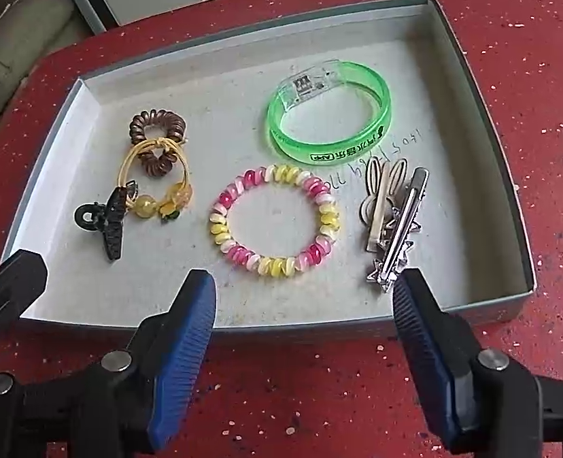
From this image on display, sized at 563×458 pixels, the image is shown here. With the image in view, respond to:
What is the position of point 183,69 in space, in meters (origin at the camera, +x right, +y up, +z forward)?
(-0.079, 0.123, 0.305)

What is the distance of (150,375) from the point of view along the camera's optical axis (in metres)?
0.077

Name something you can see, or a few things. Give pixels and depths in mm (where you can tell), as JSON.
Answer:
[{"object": "yellow beaded band", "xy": [158, 155]}, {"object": "shallow white tray", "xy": [491, 146], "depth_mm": 179}, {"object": "green bangle", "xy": [330, 113]}]

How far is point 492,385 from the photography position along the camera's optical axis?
0.228ft

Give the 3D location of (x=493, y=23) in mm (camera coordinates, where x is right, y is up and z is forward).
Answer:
(161, 151, 258)

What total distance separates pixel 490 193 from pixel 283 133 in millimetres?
119

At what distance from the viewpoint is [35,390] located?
74 millimetres

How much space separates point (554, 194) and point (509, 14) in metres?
0.168

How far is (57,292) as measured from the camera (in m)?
0.250

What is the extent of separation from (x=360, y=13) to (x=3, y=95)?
2.736 feet

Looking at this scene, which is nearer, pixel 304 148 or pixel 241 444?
pixel 241 444

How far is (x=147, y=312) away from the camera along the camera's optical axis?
0.222 meters

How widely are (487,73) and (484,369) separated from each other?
23.0cm

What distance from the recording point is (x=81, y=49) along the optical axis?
423mm

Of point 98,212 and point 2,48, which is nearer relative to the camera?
point 98,212

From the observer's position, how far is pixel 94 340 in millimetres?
222

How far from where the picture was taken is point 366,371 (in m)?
0.178

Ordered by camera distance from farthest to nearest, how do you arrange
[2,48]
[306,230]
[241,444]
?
[2,48] > [306,230] > [241,444]
